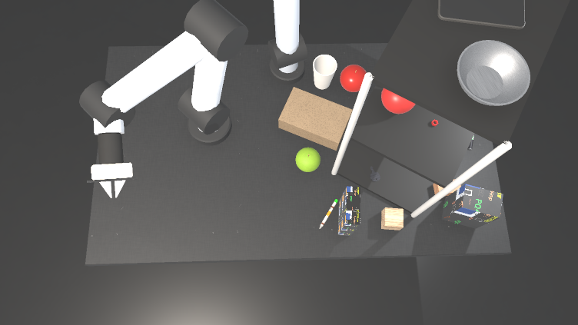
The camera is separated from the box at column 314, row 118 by 4.3 ft.
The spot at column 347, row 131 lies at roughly 3.4 ft from the camera.
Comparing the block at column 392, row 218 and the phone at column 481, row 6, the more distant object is the block.
